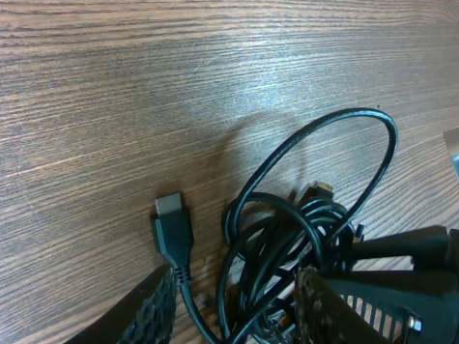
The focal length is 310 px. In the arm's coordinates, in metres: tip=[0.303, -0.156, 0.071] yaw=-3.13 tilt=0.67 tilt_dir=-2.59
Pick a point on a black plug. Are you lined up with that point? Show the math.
Black plug: pixel (172, 226)
Spot straight below the gripper: (146, 215)
Error right in the picture ≈ 0.012 m
Error up in the picture ≈ -0.006 m
Picture right, in the arm's axes = (cos(yaw), sin(yaw)) = (cos(-3.13), sin(-3.13)) = (-1.000, -0.012)
Picture up, in the arm's axes = (-sin(yaw), cos(yaw)) = (0.012, -1.000)
Move = error right · picture right + error up · picture up = 0.012 · (-1.000, -0.012) + (-0.006) · (0.012, -1.000) = (-0.012, 0.006) m
Goal = tip + move = (0.303, -0.156) + (-0.012, 0.006) = (0.291, -0.150) m
Length of the move = √((-0.012)² + 0.006²) = 0.013 m
Lined up (within 0.02 m)? 0.013 < 0.02, so yes
